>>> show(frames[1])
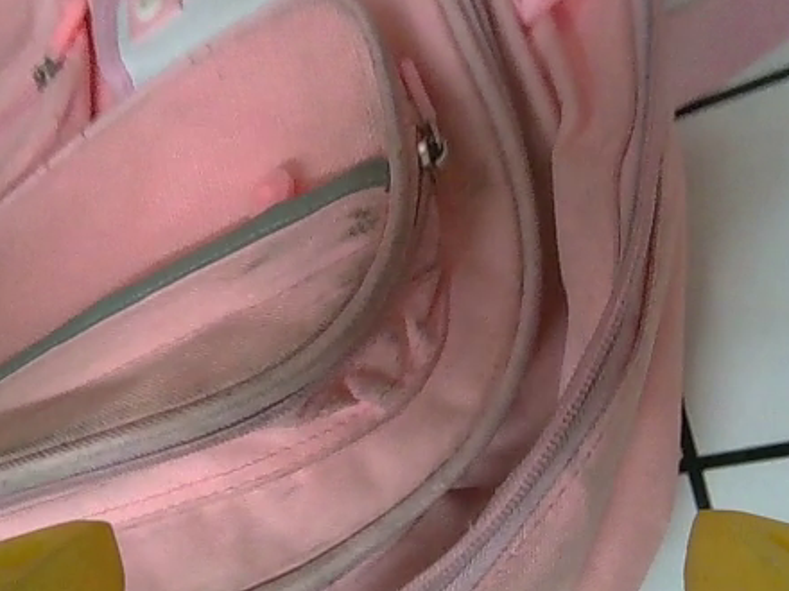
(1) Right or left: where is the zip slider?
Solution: left
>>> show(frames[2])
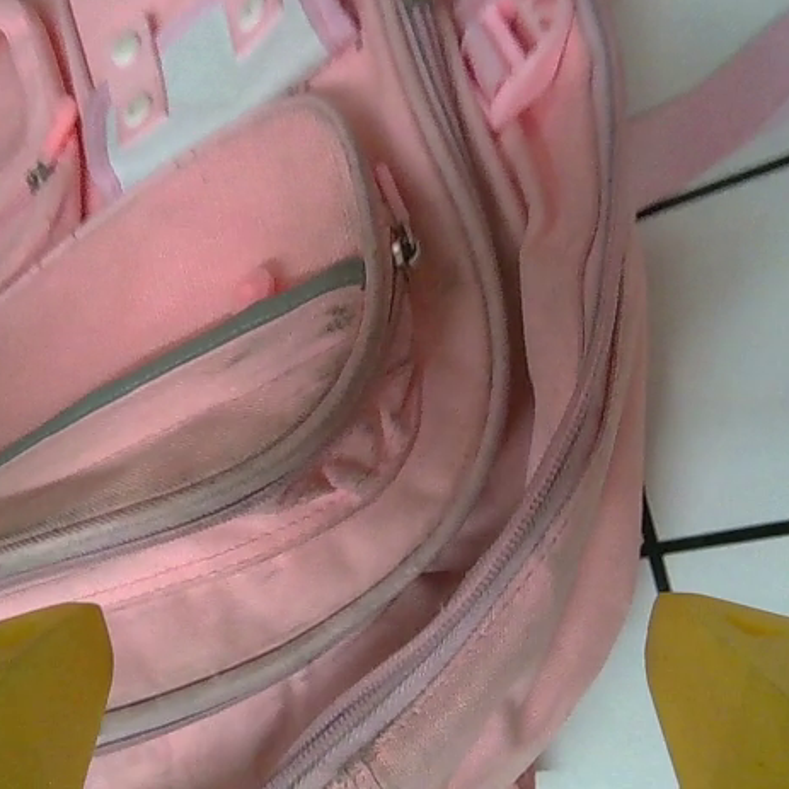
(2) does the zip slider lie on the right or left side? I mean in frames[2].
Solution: left
